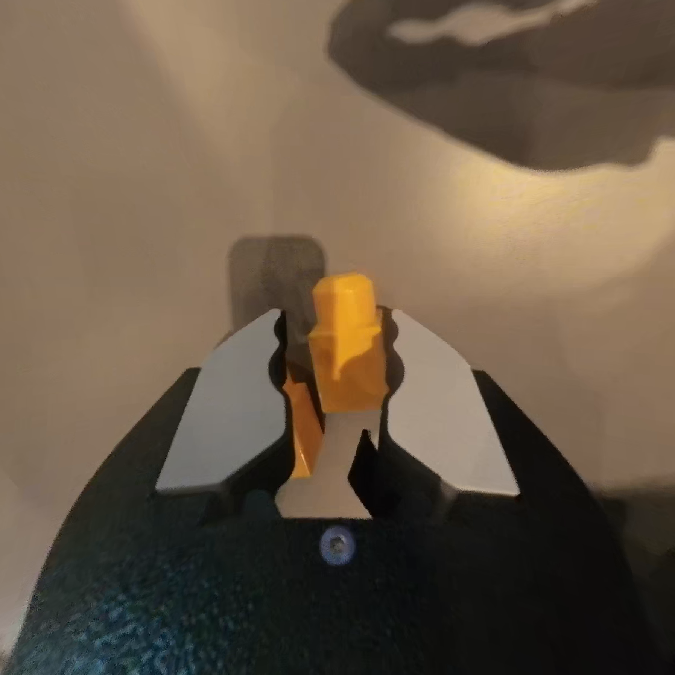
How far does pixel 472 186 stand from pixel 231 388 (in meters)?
0.123

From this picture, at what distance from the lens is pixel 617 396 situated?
0.147m

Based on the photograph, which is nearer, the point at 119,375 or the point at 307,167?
the point at 307,167

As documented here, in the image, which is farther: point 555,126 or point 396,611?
point 555,126

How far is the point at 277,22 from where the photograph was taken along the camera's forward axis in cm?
11.8

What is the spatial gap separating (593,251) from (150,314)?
221 millimetres

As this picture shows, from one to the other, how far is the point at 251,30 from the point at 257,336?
124mm

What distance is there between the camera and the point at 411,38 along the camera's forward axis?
0.114 metres

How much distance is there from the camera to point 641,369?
0.142 m

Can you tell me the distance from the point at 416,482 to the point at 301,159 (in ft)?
0.437

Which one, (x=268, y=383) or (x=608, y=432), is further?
(x=608, y=432)

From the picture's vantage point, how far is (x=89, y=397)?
20.2 cm

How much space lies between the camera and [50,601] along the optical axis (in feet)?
0.152

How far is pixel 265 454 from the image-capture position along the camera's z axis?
0.068 meters

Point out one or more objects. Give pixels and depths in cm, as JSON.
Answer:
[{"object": "grey table", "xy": [129, 168], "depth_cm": 14.6}]

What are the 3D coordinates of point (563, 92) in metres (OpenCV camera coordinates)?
(0.083, -0.090, 0.112)

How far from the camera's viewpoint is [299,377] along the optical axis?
0.172 m

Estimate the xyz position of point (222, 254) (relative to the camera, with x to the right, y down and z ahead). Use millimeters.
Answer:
(-59, -43, 154)
